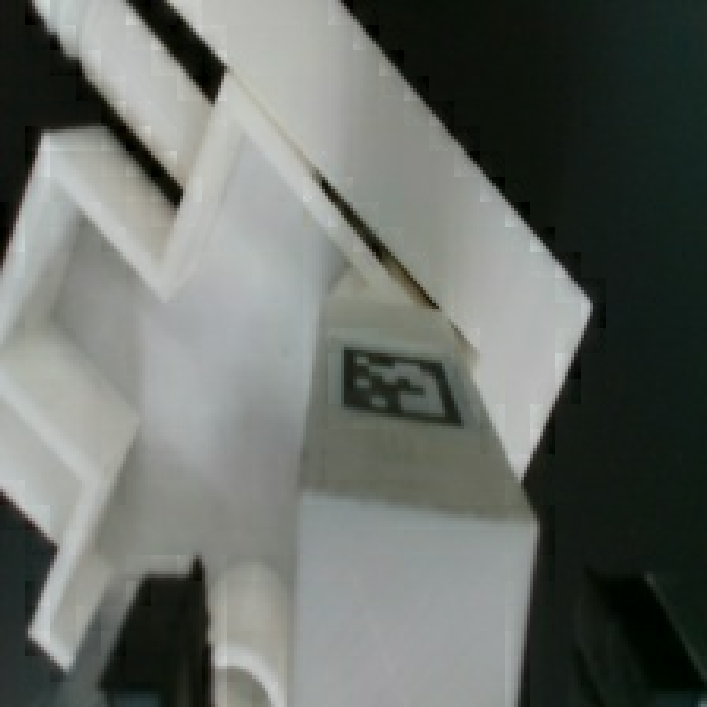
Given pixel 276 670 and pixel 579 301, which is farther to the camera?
pixel 276 670

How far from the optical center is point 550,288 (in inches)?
4.74

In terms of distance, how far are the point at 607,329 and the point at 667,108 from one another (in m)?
0.039

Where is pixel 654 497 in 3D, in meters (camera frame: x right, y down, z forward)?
(0.096, 0.027, 0.163)

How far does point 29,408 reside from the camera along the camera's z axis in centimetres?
13.0

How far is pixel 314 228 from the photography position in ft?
0.482

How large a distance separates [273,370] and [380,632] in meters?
0.095

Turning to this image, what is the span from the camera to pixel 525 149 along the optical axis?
5.72 inches

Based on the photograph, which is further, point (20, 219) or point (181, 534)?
point (181, 534)

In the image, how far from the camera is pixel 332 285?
0.148 metres

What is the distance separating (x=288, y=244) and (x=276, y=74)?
0.037m

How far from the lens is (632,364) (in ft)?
0.511

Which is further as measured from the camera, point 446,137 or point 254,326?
point 254,326

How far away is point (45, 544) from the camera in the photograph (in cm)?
16.1

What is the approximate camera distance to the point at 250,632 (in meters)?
0.143

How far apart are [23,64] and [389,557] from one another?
0.452 feet

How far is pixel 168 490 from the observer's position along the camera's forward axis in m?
0.158

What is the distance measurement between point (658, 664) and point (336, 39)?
9.0 cm

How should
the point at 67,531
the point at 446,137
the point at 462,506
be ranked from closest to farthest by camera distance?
the point at 462,506 < the point at 446,137 < the point at 67,531

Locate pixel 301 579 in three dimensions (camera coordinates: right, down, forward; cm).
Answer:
(-0.7, 1.6, 6.3)

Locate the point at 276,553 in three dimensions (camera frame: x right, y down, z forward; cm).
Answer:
(-2.7, 3.8, 16.2)

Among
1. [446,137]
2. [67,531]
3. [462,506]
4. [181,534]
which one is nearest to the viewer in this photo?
[462,506]

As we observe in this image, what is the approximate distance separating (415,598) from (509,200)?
0.102m
